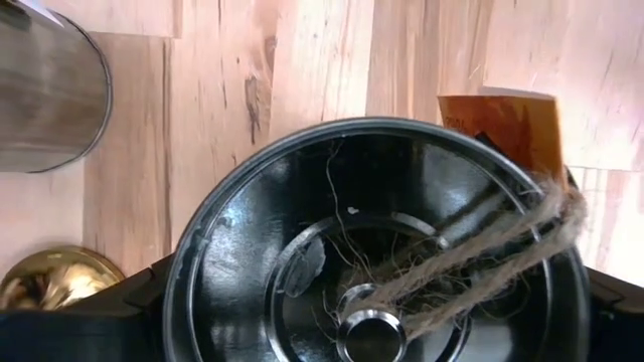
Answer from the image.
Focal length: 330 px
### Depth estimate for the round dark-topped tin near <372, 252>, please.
6.9cm.

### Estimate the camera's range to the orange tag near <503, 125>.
Estimated at 8.0cm.

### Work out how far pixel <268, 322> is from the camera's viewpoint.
Looks like 7.1cm.

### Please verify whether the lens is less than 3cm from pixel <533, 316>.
No.

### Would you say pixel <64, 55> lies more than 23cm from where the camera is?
No.

